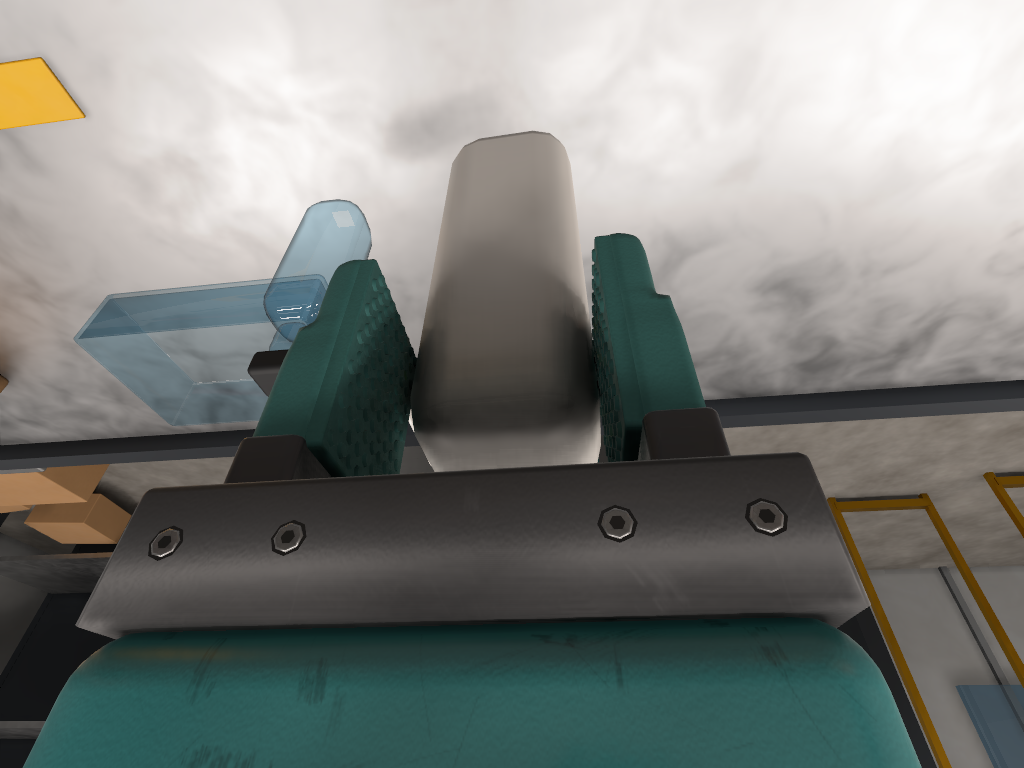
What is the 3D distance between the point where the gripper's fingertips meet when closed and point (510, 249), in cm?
2.9

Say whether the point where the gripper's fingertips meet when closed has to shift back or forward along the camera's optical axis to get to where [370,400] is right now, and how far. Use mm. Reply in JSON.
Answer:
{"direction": "back", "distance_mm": 22}

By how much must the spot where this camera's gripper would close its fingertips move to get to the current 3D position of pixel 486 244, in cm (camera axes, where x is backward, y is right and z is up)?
(-2.4, -0.3, 2.3)

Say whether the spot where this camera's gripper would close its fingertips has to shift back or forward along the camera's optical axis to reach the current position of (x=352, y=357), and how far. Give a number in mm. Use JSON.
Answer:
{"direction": "back", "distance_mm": 29}

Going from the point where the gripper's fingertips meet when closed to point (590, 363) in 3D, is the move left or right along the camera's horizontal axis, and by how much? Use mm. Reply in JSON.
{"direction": "right", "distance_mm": 25}

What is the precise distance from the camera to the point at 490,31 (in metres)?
0.312

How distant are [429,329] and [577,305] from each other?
0.136ft

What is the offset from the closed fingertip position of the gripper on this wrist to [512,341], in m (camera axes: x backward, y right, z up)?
(0.004, 0.005, -0.009)

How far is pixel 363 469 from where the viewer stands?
4.01 inches

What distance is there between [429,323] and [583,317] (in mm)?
43

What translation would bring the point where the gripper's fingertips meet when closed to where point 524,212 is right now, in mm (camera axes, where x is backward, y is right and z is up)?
(-32, 8, 36)

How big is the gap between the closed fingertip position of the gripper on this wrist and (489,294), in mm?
10

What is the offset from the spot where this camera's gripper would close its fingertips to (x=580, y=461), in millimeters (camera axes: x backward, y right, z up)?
(0, 22, -40)

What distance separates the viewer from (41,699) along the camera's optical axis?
2.646 m

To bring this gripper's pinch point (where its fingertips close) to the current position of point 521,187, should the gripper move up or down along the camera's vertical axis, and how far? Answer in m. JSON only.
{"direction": "up", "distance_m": 0.048}

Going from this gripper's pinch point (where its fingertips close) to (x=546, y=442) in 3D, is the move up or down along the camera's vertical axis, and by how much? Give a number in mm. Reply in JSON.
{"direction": "down", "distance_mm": 34}

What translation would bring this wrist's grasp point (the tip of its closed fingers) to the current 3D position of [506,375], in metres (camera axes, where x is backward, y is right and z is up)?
(0.010, 0.003, -0.018)

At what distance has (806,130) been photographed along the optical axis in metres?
0.355

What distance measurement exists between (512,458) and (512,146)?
12.9cm

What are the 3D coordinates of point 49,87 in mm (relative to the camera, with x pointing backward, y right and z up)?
(-337, -312, 200)
